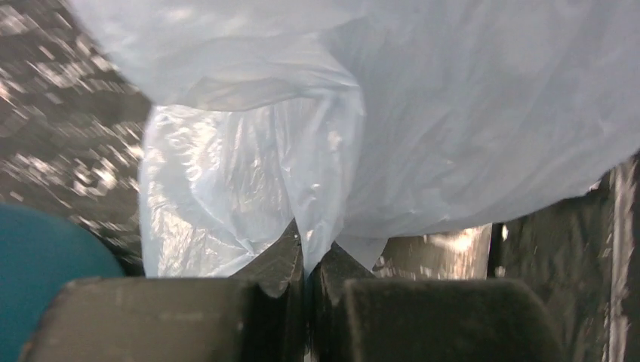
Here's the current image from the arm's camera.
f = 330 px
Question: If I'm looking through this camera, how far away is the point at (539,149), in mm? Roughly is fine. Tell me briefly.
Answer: Close to 195 millimetres.

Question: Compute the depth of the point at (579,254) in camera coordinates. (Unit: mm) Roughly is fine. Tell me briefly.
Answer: Estimated at 201 millimetres.

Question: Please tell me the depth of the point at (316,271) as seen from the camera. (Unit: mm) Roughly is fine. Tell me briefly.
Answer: Around 90 millimetres.

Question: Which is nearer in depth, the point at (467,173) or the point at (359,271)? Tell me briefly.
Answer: Going with the point at (359,271).

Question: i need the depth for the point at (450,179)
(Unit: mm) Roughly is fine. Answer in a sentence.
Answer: It's about 194 millimetres away.

